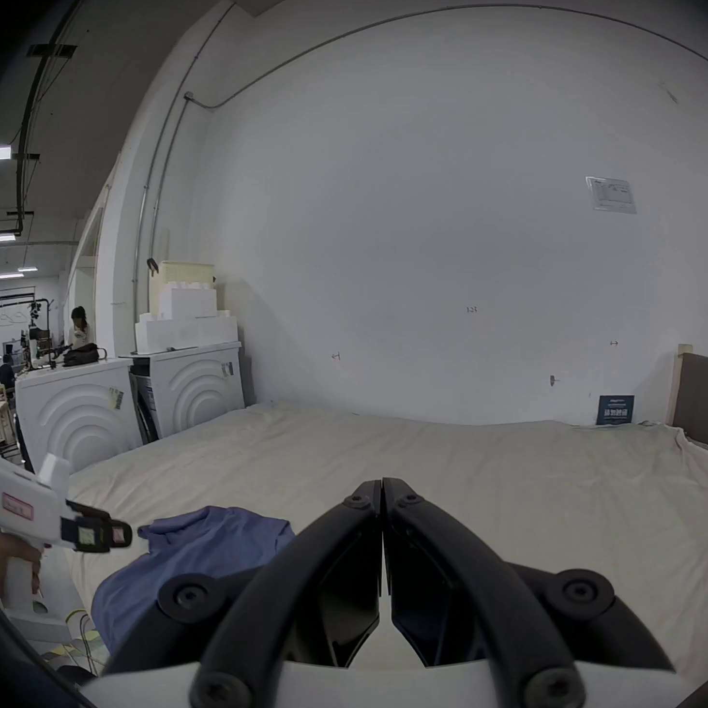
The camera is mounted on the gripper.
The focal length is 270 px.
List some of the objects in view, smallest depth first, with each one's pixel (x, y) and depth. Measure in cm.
dark blue sign card: [612, 410], 89.1 cm
white foam box: [153, 335], 95.1 cm
white washing machine: [179, 390], 106.1 cm
white foam box: [177, 301], 107.5 cm
yellow box: [169, 271], 114.4 cm

